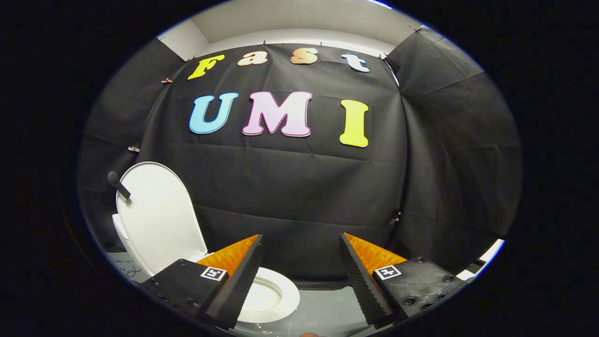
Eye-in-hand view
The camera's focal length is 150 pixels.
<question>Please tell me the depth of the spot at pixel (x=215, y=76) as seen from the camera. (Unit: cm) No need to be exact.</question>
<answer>About 75 centimeters.</answer>
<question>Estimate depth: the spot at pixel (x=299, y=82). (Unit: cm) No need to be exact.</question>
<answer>It's about 73 centimeters away.</answer>
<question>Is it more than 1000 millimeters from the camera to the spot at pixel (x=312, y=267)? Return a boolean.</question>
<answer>false</answer>
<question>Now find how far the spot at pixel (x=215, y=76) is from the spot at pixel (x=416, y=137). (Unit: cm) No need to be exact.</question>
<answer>139 centimeters</answer>
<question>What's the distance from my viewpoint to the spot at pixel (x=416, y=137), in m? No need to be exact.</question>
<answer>Maybe 0.65 meters.</answer>
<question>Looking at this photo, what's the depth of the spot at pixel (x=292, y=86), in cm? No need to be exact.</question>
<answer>The depth is 72 centimeters.</answer>
